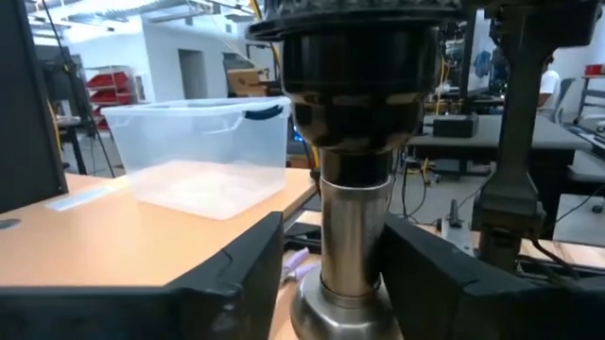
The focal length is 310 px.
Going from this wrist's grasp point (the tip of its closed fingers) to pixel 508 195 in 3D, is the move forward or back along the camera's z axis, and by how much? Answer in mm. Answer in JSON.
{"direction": "forward", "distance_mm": 347}

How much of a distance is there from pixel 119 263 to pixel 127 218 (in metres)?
0.25

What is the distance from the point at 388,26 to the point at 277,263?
0.234 ft

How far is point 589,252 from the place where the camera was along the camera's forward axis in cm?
56.5

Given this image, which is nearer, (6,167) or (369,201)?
(369,201)

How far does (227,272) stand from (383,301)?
5.7 centimetres

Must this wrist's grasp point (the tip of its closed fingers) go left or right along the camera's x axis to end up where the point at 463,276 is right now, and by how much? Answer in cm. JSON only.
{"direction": "right", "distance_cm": 2.2}

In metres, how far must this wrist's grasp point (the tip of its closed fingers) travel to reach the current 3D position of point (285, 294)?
0.41

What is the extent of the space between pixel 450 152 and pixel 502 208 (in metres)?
0.46

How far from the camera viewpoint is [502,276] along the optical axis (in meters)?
0.06

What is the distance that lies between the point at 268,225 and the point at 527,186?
494 mm

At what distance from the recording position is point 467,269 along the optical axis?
0.212 ft

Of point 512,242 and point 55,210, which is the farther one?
point 55,210

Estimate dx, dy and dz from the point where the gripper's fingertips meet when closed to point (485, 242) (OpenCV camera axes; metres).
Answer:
(0.280, 0.092, 0.380)

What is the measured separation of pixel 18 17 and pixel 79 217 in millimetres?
550

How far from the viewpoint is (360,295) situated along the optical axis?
0.10 metres

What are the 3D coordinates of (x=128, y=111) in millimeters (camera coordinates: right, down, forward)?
(-436, -151, 749)

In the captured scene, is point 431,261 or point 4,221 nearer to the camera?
point 431,261

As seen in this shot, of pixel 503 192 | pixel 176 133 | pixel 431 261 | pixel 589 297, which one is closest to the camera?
pixel 589 297

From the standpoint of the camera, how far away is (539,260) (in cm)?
52.8

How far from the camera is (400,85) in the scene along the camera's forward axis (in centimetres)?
7.2

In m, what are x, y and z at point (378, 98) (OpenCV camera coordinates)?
(0.018, -0.018, 0.073)

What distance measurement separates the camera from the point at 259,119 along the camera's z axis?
0.73 metres

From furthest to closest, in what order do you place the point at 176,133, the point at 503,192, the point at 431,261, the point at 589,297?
the point at 176,133
the point at 503,192
the point at 431,261
the point at 589,297

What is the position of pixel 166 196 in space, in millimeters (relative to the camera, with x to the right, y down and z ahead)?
(-375, 64, 827)

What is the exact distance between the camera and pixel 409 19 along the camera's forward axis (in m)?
0.07

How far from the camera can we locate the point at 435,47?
7.7cm
